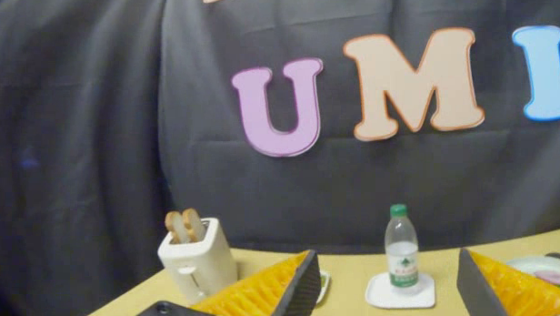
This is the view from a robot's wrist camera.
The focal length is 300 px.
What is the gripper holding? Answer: The gripper doesn't appear to be holding anything.
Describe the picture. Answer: Two orange and black gripper fingers reach over a yellow table with a white toaster holding bread and a green-capped bottle on a white dish, in front of a black cloth with large colourful letters.
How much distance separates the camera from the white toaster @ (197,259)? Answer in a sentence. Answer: In this image, the depth of the white toaster @ (197,259) is roughly 55.4 cm.
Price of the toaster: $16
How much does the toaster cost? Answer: The toaster costs $16.
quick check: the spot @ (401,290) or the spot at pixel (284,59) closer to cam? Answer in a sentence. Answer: Of the spot at pixel (284,59) and the spot @ (401,290), the one nearer the lens is the spot @ (401,290).
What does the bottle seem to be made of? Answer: The bottle seems to be made of clear plastic.
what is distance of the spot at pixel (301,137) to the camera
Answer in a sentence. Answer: The distance from the camera to the spot at pixel (301,137) is 82.1 cm.
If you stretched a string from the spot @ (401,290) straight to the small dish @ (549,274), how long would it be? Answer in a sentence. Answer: The straight-line distance between the spot @ (401,290) and the small dish @ (549,274) is 30.6 cm.
